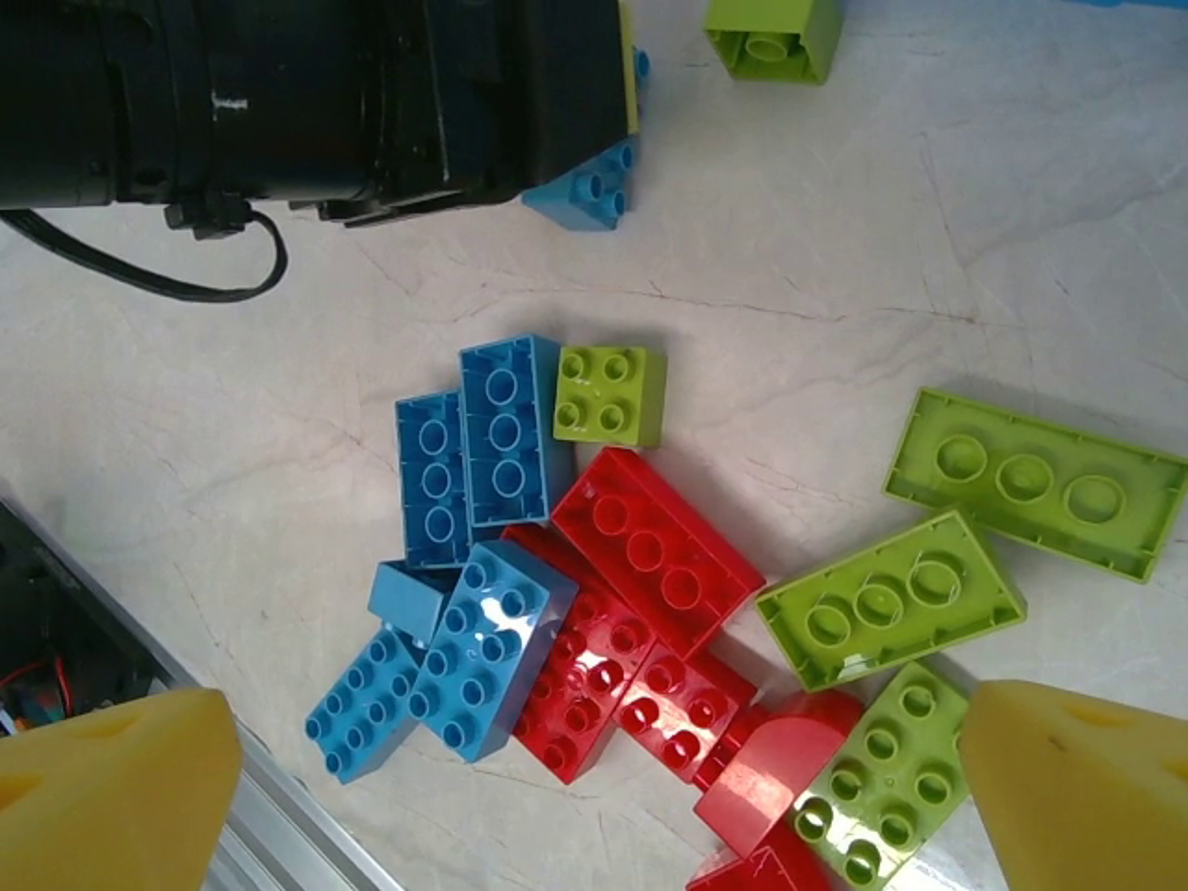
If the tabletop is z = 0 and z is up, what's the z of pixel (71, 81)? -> 6.4 in
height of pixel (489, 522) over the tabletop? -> 1.0 in
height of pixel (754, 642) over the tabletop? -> 0.0 in
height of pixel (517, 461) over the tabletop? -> 0.9 in
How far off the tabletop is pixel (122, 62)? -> 6.1 in
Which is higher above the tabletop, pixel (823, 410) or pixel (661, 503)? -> pixel (661, 503)
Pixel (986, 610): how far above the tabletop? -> 0.7 in
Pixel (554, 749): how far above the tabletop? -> 0.8 in
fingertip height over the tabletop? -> 5.8 in
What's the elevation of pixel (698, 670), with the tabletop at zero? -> 0.7 in
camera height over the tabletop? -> 9.1 in
